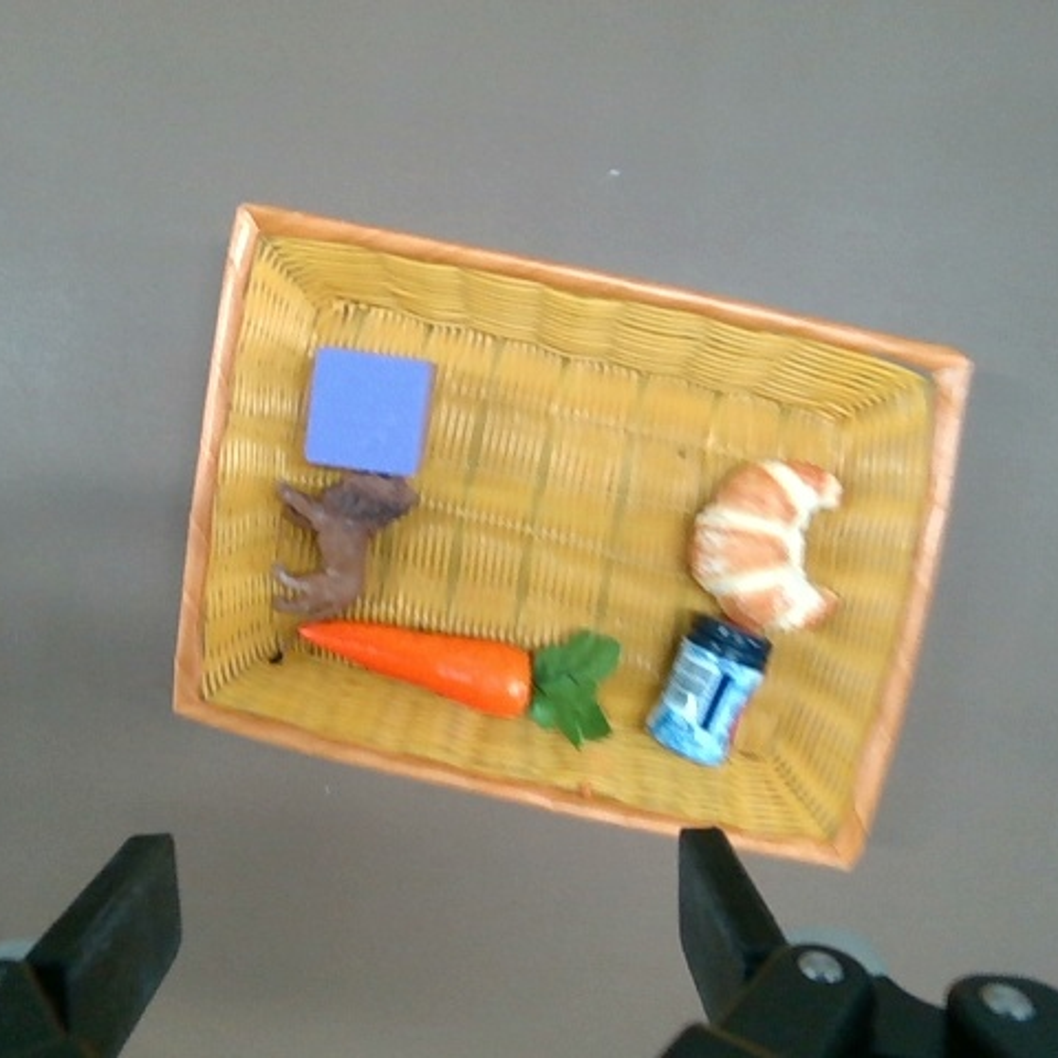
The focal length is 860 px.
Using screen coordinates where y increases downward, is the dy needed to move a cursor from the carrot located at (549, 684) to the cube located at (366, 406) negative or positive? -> negative
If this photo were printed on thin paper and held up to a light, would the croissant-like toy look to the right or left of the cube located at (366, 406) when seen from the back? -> left
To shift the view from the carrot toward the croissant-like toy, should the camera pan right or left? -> right
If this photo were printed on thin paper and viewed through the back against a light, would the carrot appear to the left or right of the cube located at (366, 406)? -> left
